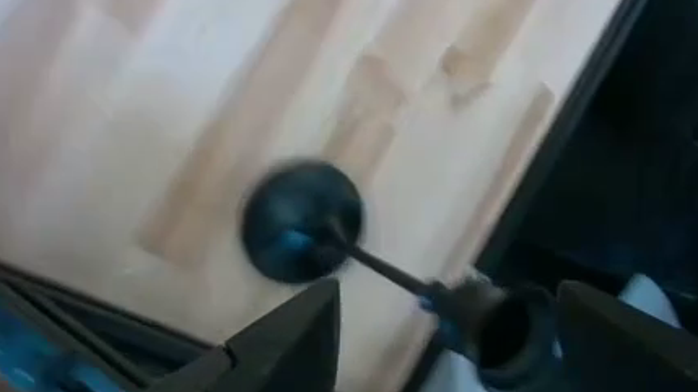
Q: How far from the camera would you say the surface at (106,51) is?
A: 24.5cm
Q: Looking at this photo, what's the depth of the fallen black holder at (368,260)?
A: 29.9cm
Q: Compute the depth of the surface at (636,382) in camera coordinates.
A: 7.2cm
